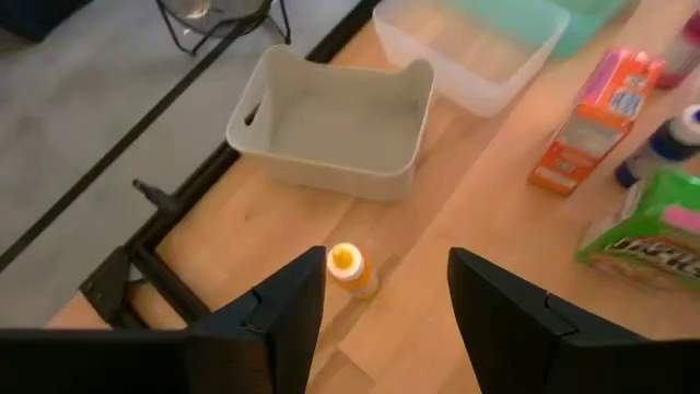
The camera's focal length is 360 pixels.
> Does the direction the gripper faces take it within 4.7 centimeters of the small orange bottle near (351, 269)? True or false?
false
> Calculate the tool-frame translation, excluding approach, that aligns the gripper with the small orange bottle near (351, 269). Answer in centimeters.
In the tool frame, pointing the fingers straight at the small orange bottle near (351, 269) calls for a shift of 1.2 centimeters to the left and 8.5 centimeters down.
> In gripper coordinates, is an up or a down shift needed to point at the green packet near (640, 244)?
For pointing at the green packet near (640, 244), the required vertical shift in the end effector's frame is down.
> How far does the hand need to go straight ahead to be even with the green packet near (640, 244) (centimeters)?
About 13.4 centimeters, forward only.
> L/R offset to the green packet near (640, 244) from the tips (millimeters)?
Roughly 199 millimeters to the right for the green packet near (640, 244).
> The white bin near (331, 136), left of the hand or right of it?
Left, no doubt.
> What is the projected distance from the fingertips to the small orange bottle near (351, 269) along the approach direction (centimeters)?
13.7 centimeters or so.
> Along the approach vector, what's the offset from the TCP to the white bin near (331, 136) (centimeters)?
Still 33.6 centimeters.
